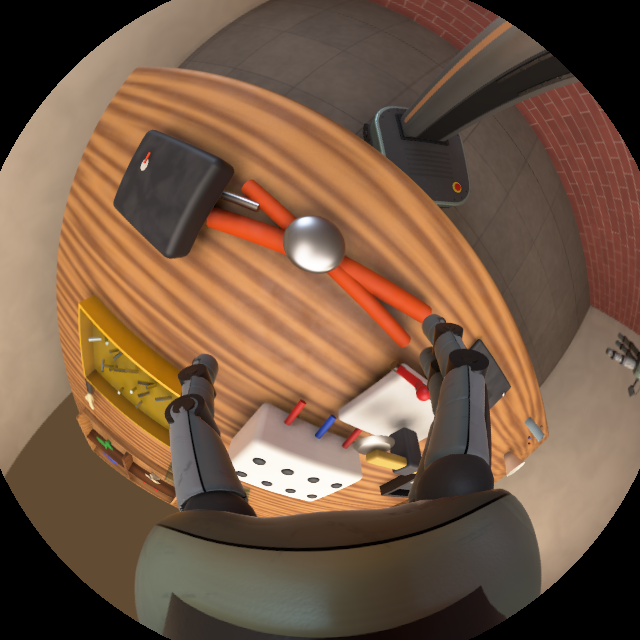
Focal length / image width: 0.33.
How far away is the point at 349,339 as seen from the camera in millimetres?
377

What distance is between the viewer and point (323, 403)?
1.439 ft

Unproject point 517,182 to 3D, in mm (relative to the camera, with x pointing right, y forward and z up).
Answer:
(1335, 765, 930)

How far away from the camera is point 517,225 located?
88.9 cm

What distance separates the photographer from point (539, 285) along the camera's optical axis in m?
1.05

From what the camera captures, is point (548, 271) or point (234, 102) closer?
point (234, 102)

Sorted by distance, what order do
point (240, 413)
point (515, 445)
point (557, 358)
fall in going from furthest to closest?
1. point (557, 358)
2. point (515, 445)
3. point (240, 413)

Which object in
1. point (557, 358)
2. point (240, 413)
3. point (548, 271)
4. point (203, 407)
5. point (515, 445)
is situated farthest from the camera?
point (557, 358)

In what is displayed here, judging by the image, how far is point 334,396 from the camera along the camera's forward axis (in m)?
0.43

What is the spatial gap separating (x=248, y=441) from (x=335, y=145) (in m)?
0.54

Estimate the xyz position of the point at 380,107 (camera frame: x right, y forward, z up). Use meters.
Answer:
(0.315, 0.677, 1.107)

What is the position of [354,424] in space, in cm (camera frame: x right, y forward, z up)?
(7.5, 42.1, -22.7)

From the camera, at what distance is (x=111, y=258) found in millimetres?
297

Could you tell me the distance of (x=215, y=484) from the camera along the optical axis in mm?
40

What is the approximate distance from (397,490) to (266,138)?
1.15 m

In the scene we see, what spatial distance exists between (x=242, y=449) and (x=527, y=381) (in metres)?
0.88

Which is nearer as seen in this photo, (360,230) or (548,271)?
(360,230)

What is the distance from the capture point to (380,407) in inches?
15.13

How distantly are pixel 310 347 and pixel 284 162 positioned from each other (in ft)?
1.04

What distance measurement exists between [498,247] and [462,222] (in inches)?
13.72

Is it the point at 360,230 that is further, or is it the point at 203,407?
the point at 360,230

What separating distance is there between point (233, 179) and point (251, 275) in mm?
164

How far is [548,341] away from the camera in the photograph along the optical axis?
1266 millimetres
